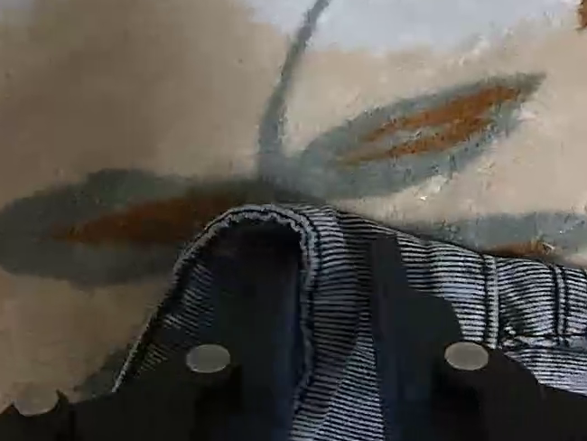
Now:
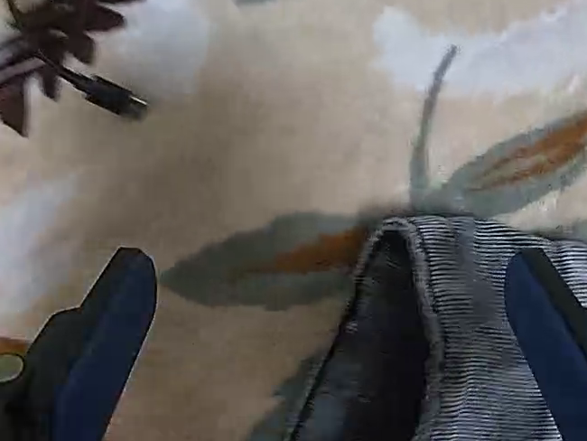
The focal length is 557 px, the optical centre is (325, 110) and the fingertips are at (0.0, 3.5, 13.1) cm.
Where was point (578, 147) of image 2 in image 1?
[476, 125]
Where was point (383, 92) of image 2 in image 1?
[241, 31]
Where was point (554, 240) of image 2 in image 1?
[426, 240]
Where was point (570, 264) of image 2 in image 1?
[442, 273]
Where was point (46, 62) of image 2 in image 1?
out of view
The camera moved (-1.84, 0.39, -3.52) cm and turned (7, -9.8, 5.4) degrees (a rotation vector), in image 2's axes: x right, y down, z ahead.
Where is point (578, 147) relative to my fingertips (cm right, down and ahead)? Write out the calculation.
Match in image 1: (476, 125)
Lens distortion: too large to triangulate
Estimated depth ≈ 17.4 cm
Right of the camera ≈ 8.5 cm
Down from the camera ≈ 1.2 cm
Offset = (right, down, depth) - fingertips = (8.5, 1.2, 17.4) - (0.0, 3.5, 13.1) = (8.5, -2.3, 4.3) cm
Between the fingers? no
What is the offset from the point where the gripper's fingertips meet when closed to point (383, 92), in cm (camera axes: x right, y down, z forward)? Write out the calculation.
Match in image 1: (241, 31)
Lens distortion: small
With the camera's turn undone = (241, 31) rotated by (-7, 9.8, -5.4) degrees = (333, 104)
Shift in x = 333 - 383 = -50 px
Pixels from centre = 333 - 325 = 8 px
Depth = (focal length * move right - pixels from centre * move ahead) / shift = (557 * (-1.84) - 8 * (-3.52)) / (-50) = (-1024.88 - (-28.16)) / (-50) = -996.72 / (-50) = 19.9 cm
Right of the camera = (x - centre x) * depth / focal length = (383 - 325) * 19.9 / 557 = 2.1 cm
Down from the camera = (y - centre y) * depth / focal length = (92 - 110) * 19.9 / 557 = -0.6 cm
Offset = (right, down, depth) - fingertips = (2.1, -0.6, 19.9) - (0.0, 3.5, 13.1) = (2.1, -4.1, 6.8) cm
Between the fingers? no
